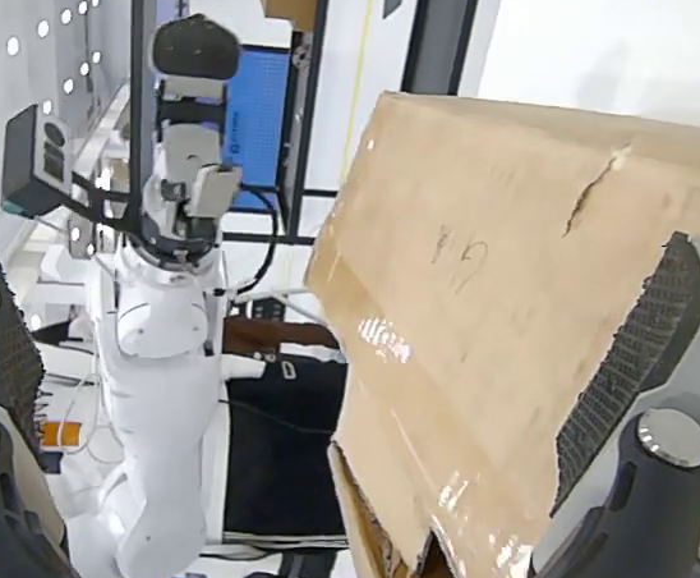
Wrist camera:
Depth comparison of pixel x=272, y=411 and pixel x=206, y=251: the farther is pixel x=272, y=411.
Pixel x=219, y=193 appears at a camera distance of 39.5 centimetres.
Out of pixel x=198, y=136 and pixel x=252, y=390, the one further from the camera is pixel x=252, y=390.
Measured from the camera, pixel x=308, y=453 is 108.1 centimetres away.
